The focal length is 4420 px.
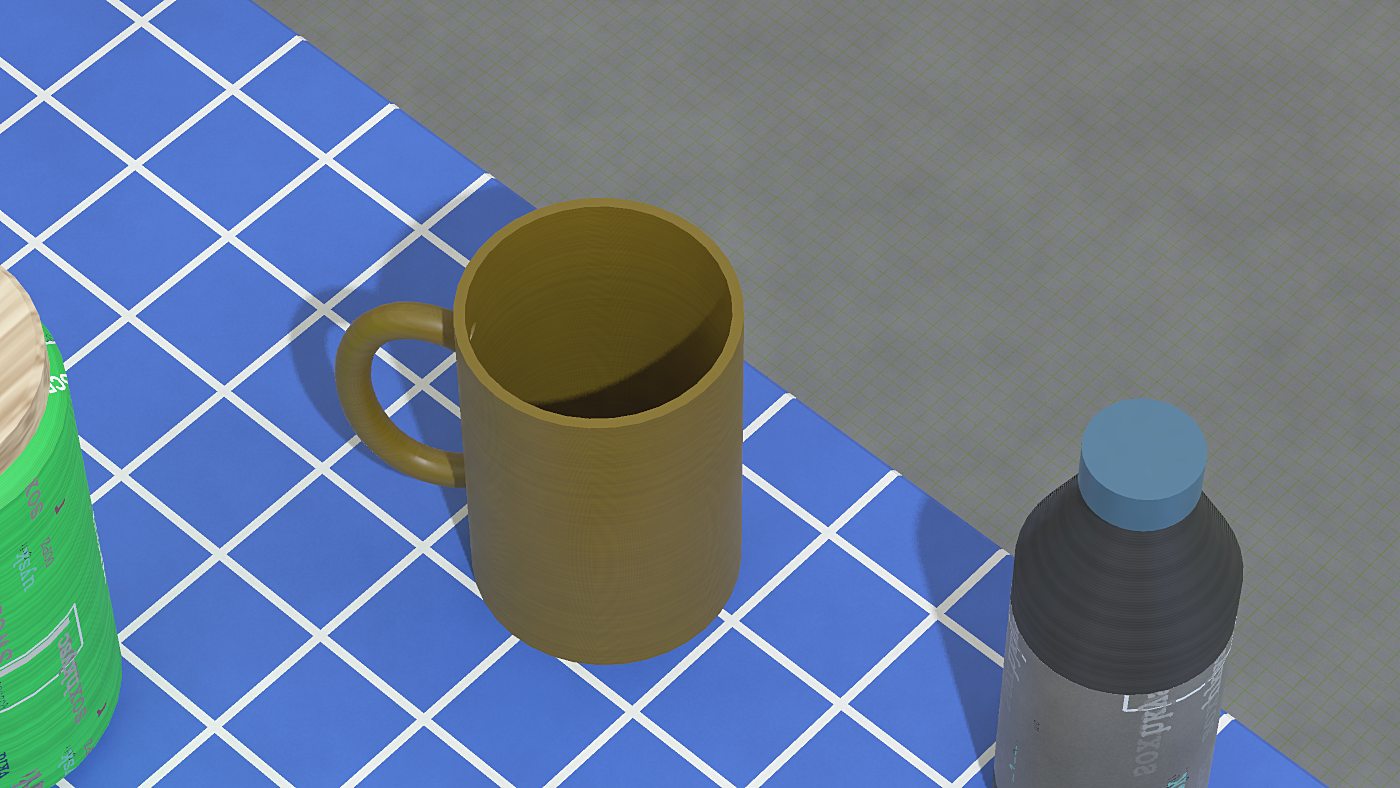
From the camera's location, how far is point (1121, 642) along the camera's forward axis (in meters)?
1.076

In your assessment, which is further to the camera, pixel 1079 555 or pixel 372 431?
pixel 372 431

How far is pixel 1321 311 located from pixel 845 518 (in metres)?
1.257

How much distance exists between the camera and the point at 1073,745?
1114 mm

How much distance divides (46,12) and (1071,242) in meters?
1.205

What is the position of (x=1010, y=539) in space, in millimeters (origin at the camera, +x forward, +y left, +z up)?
(2364, -166, -78)

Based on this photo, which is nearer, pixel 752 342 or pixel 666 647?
pixel 666 647

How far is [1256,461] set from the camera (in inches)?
94.26

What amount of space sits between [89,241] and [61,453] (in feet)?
0.689

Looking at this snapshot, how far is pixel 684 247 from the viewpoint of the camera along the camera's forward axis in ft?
3.822

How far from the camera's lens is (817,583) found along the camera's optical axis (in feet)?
4.021

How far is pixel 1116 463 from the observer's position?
3.454 feet

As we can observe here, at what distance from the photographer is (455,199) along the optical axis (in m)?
1.307

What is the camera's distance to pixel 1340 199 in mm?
2503

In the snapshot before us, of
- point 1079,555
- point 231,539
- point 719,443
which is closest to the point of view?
point 1079,555

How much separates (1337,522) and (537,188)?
49.2 centimetres

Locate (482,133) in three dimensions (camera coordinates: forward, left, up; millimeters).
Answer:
(2533, 125, 149)
